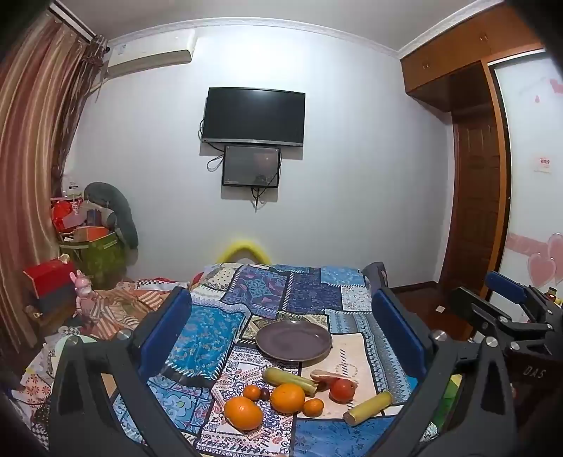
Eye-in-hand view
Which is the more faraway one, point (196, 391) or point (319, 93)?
point (319, 93)
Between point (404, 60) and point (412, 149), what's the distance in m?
0.98 m
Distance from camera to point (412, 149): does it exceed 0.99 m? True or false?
true
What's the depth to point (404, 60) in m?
1.44 m
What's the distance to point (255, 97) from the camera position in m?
1.36 m
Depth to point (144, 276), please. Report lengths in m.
1.51 m
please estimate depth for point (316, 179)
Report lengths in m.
1.60 m
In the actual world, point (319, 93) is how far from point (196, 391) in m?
1.88 m
